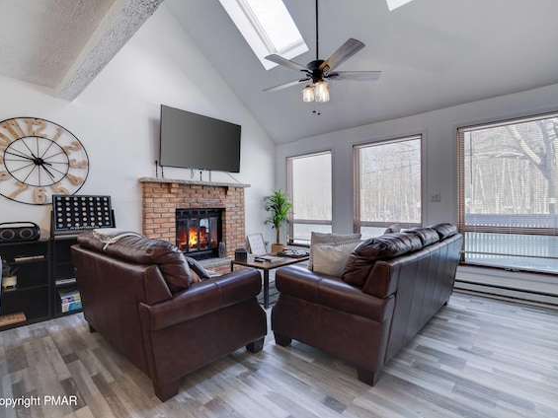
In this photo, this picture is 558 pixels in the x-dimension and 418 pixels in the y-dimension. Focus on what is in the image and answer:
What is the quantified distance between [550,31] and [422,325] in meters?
3.24

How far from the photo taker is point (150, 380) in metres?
1.89

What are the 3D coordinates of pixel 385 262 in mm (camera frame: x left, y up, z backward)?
(-650, -330, -1788)

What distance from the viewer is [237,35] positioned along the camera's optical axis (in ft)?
14.3

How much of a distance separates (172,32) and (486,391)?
5.65 metres

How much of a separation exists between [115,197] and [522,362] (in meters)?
4.52

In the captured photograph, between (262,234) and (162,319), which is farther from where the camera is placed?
(262,234)

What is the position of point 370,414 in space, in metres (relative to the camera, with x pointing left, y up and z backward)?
(-0.50, -1.14, -1.60)

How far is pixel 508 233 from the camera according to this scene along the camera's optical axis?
12.4 feet

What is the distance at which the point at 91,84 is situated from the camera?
11.9 ft

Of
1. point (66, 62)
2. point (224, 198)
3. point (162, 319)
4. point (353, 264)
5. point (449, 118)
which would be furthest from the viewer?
point (224, 198)

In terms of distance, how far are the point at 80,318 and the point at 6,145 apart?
2063 mm

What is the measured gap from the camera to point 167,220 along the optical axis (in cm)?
426

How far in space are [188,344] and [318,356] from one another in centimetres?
102

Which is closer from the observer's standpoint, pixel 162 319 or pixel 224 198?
pixel 162 319

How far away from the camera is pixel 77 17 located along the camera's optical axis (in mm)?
2195

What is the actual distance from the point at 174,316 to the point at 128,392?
631 mm

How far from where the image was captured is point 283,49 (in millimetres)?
4367

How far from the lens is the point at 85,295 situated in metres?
2.43

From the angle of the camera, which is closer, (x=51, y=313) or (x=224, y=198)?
(x=51, y=313)

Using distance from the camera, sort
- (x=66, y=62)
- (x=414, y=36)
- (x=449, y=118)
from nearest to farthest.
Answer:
(x=66, y=62) < (x=414, y=36) < (x=449, y=118)

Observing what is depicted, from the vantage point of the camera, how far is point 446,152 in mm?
4166

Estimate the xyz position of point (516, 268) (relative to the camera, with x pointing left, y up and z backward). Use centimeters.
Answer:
(-295, -75, -371)
